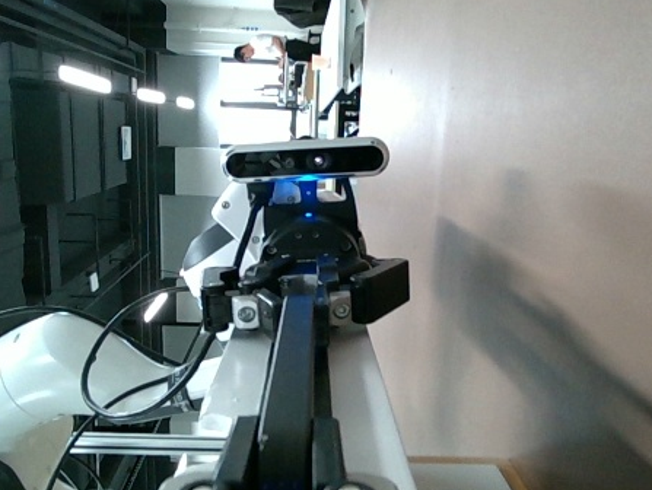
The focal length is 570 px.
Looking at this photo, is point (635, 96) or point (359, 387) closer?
point (359, 387)

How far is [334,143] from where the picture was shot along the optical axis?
33.9 cm

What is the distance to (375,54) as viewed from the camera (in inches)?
45.74

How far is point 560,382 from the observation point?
0.337 metres

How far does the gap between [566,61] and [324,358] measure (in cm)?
24.1

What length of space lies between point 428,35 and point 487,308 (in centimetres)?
39.6

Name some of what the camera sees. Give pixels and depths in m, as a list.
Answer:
- handle (293, 375): 0.174 m

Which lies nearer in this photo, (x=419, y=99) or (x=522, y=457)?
(x=522, y=457)

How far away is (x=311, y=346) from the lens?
0.646 feet

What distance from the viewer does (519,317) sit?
1.319ft

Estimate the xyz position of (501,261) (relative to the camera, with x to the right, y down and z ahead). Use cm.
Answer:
(13.7, 1.3, 44.1)

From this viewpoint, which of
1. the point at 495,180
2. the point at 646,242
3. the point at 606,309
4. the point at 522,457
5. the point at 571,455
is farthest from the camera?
the point at 495,180

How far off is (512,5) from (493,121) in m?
0.090

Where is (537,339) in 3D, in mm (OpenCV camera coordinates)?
(140, 62, 371)

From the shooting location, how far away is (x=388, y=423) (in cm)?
20.8

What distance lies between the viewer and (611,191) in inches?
11.48

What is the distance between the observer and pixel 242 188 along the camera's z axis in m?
0.404

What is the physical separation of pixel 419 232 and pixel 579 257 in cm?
40.4
